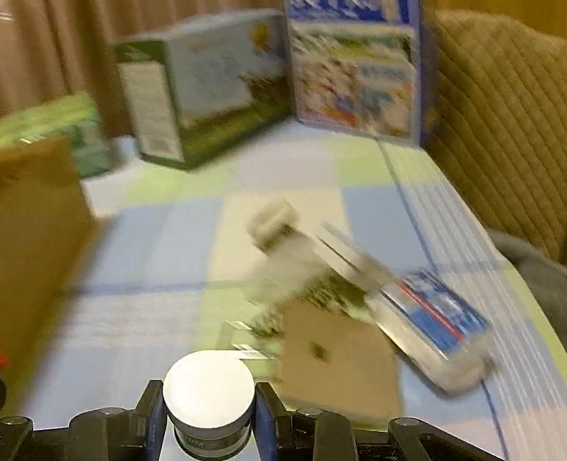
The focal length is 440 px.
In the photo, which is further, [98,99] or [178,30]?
[98,99]

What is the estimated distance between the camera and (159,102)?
0.59 meters

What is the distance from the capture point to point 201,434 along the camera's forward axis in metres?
0.11

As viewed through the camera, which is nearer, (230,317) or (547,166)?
(230,317)

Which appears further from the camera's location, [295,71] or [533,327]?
[295,71]

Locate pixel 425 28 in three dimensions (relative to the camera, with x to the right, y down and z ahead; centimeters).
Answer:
(20.9, -28.7, 56.4)

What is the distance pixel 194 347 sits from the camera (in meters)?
0.34

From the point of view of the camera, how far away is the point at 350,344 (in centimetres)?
30.5

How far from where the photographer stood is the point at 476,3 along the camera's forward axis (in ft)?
2.23

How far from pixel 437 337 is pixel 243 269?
0.21 m

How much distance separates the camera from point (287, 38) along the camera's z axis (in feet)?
2.40

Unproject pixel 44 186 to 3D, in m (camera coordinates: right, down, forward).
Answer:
(-0.236, -0.050, 0.399)

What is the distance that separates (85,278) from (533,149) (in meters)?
0.79

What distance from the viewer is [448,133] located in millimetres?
737

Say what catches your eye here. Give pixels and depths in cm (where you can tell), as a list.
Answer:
- tan plate (338, 366): 28.6 cm
- blue-labelled clear case (437, 321)
- jar (209, 410): 11.6 cm

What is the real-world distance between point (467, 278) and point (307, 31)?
0.46 metres

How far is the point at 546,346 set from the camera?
1.033ft

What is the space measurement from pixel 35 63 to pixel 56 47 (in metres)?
0.13
